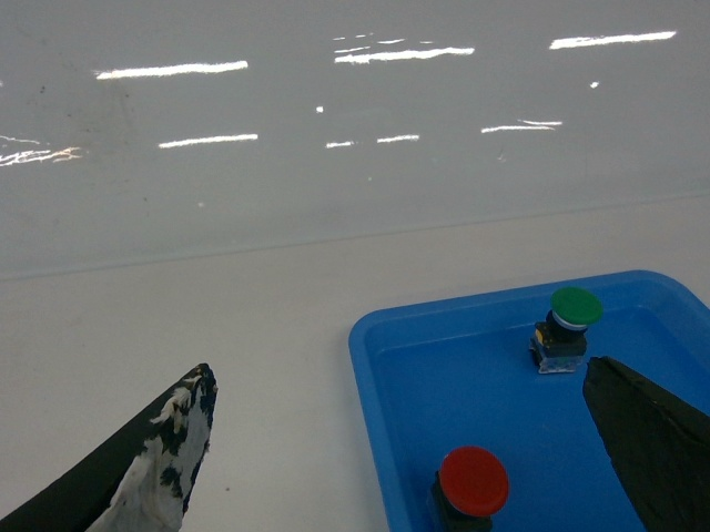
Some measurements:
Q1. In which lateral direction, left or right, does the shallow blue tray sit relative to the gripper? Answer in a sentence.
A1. Horizontally, the shallow blue tray is offset from the gripper to the right.

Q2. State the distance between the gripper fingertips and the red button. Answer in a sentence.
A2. From the fingertips, the distance to the red button comes to 18.2 cm.

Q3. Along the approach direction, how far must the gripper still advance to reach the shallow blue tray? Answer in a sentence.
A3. For the fingertips to be even with the shallow blue tray, the arm must advance 21.6 cm.

